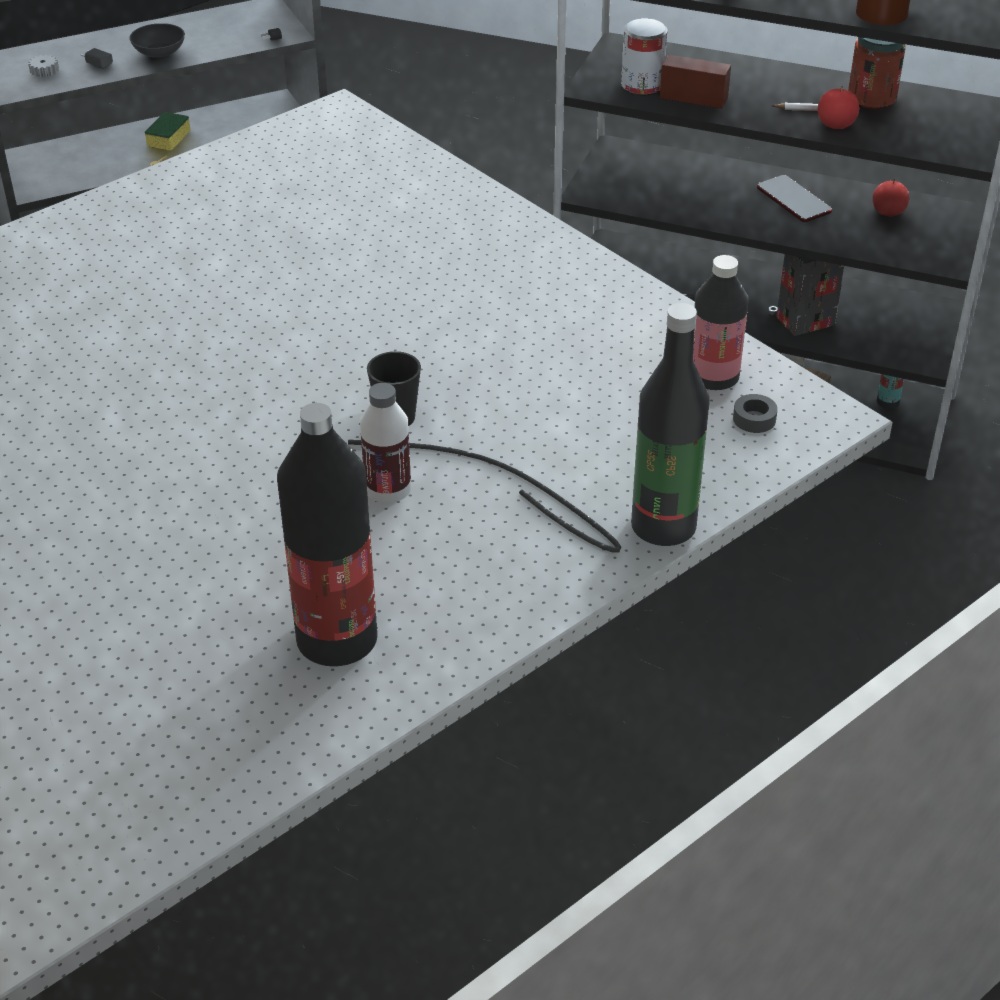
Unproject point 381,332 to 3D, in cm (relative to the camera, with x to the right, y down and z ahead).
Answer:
(-15.7, -22.2, 224.1)

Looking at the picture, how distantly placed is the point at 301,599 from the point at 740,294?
69.6 centimetres

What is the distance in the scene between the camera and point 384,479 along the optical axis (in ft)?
6.446

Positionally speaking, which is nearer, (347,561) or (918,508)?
(347,561)

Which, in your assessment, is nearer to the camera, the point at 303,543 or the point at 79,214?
the point at 303,543

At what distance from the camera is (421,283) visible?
232.6 centimetres

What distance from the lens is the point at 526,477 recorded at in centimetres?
201.5

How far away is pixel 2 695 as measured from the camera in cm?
176.7

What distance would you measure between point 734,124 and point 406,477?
3.850ft

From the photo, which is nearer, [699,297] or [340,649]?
[340,649]

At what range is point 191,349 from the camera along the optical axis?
7.265 feet

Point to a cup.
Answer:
[399,376]

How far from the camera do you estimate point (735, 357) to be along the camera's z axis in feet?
6.963

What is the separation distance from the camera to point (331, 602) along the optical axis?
1732 millimetres

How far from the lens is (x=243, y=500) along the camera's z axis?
78.48 inches

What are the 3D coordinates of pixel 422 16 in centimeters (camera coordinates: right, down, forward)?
(-20.8, -129.8, 453.9)

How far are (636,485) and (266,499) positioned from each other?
0.439m

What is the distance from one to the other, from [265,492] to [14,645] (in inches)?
13.70
